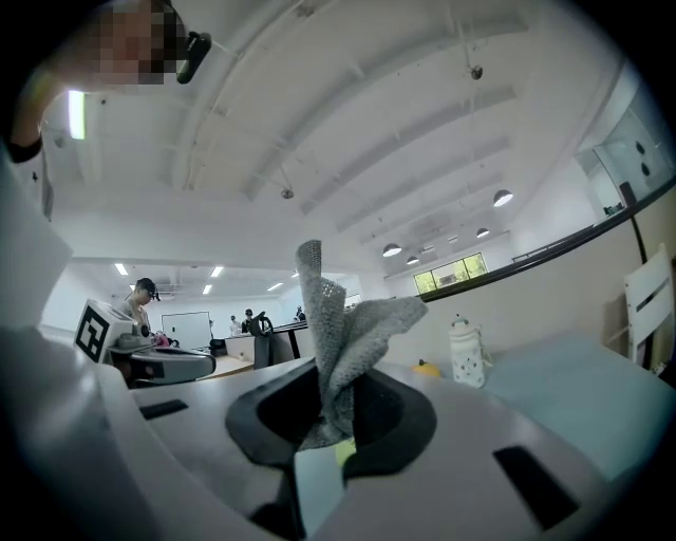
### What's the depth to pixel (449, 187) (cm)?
approximately 362.9 cm

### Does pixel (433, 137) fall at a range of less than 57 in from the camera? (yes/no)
no

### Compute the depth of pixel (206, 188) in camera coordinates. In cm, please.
approximately 202.7 cm

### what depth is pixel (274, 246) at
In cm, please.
approximately 325.9 cm

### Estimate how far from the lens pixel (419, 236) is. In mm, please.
approximately 5584 mm

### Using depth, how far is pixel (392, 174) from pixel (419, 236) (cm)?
approximately 309.8 cm

